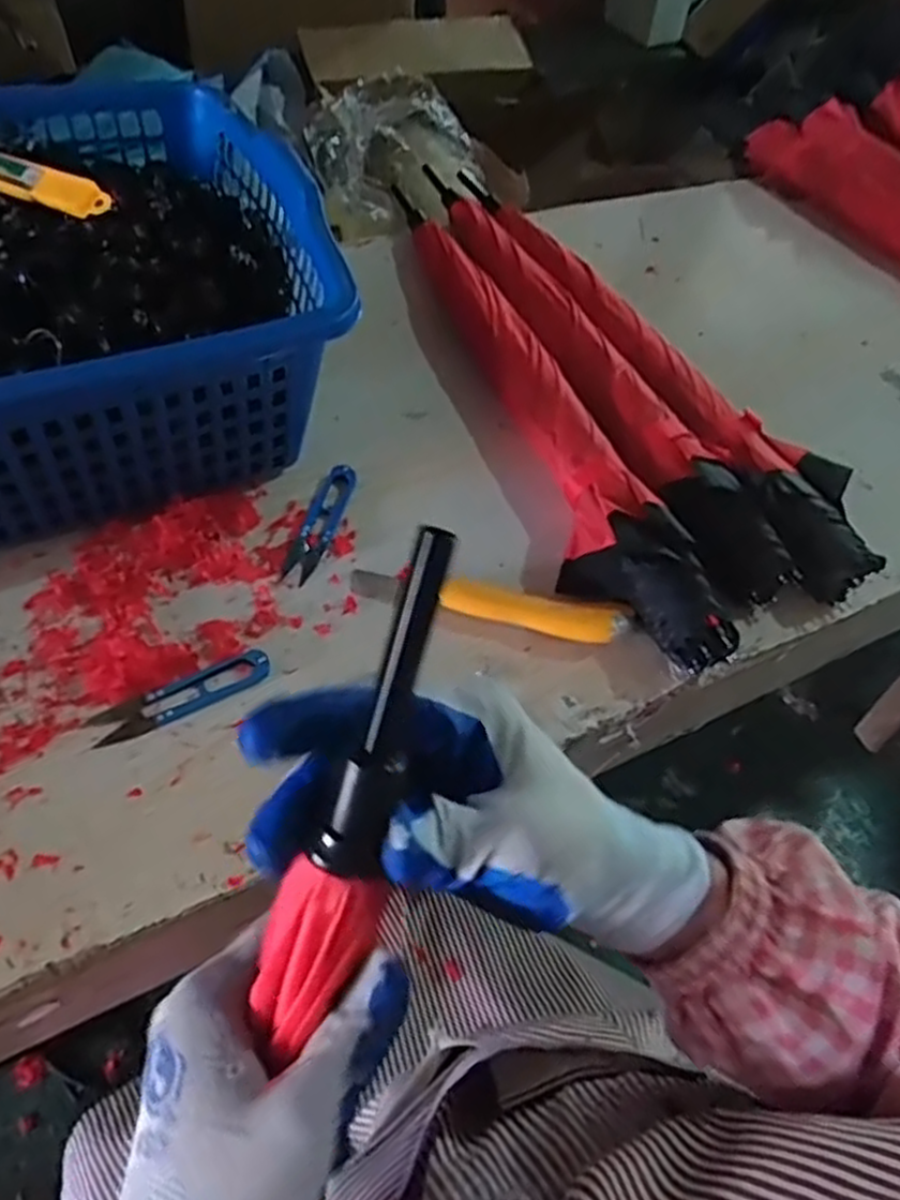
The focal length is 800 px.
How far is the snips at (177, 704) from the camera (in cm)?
51.4
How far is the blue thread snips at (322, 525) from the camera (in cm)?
61.5
